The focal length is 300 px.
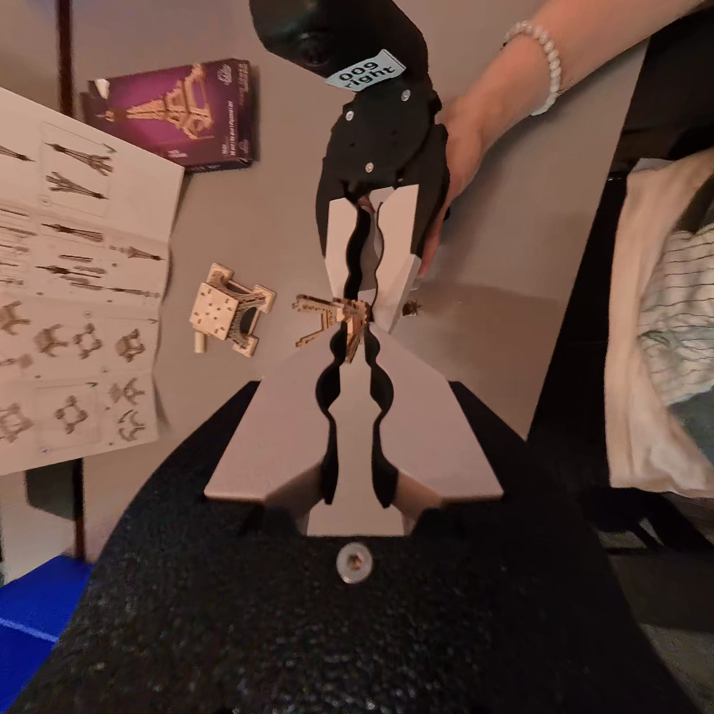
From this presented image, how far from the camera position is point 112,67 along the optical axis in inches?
13.31

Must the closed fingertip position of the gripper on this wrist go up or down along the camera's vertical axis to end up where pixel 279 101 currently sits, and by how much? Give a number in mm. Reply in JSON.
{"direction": "up", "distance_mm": 249}

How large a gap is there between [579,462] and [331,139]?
17.39 inches

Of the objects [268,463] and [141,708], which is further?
[268,463]

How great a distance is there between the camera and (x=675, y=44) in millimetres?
257

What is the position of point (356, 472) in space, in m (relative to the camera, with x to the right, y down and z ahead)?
(-0.001, 0.139, 0.362)

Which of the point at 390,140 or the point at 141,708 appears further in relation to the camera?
the point at 390,140

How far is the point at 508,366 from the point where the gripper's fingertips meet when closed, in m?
0.220

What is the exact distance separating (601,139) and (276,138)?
30.5 cm

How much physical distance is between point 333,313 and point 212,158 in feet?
0.871

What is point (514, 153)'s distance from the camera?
0.275m

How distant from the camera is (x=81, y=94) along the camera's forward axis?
0.345 meters

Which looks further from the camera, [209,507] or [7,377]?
[7,377]

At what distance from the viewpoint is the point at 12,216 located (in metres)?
0.273

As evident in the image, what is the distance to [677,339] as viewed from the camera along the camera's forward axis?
0.280 m

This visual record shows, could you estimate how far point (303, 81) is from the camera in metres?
0.301

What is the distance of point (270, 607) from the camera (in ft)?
0.147

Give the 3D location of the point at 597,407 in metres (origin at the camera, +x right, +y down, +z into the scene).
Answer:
(0.279, 0.058, 0.347)

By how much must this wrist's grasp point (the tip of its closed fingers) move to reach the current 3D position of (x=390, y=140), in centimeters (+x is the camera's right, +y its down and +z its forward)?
(2.1, -11.8, 3.1)

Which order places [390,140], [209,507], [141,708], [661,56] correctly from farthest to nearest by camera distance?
1. [661,56]
2. [390,140]
3. [209,507]
4. [141,708]

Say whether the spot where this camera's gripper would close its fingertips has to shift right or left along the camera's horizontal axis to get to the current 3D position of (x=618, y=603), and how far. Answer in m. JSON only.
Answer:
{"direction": "right", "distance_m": 0.043}

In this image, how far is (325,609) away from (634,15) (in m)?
0.366

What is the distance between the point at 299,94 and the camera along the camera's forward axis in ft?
0.996

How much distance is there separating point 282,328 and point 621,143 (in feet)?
1.295

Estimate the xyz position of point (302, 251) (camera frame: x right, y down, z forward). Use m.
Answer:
(-0.060, -0.116, 0.331)

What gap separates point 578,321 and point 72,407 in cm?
56.8

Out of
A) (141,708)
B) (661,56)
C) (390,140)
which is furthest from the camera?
(661,56)
